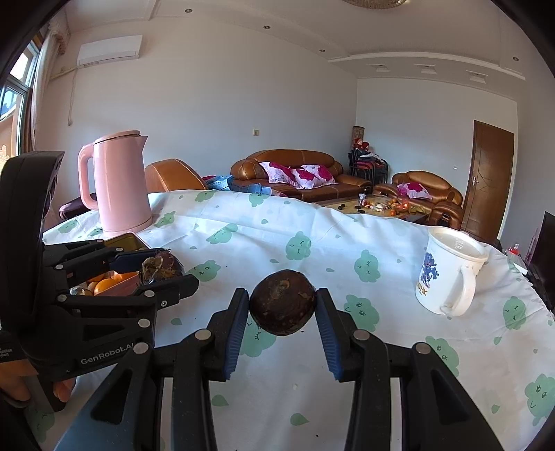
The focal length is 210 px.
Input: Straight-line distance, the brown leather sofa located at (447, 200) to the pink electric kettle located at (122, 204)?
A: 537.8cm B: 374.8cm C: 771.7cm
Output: B: 374.8cm
